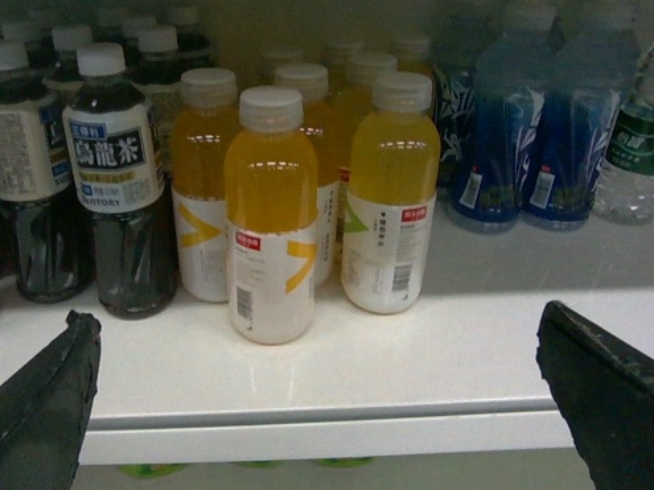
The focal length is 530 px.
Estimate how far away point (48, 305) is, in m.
0.426
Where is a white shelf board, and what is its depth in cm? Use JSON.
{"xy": [439, 377], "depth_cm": 36.5}
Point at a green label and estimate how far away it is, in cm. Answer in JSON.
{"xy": [645, 145], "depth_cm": 50.1}
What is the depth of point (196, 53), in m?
0.461
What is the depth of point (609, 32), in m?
0.457
